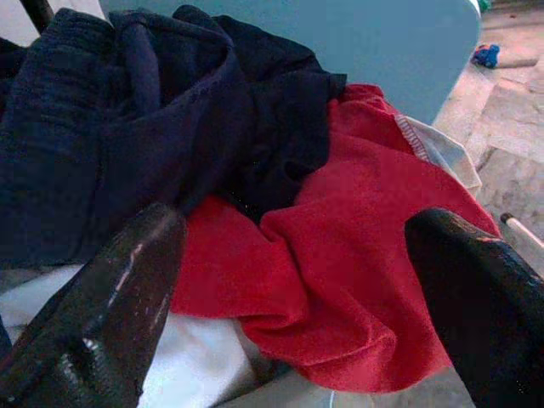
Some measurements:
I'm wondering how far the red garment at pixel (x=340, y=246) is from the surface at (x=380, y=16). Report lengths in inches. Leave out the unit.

8.4

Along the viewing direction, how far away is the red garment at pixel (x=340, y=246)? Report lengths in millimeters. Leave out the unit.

152

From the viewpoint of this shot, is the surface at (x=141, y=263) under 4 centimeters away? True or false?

False

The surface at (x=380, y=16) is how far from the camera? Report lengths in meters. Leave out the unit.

0.273

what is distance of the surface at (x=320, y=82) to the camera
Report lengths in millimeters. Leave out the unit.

225

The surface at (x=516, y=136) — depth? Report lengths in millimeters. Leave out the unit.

1043

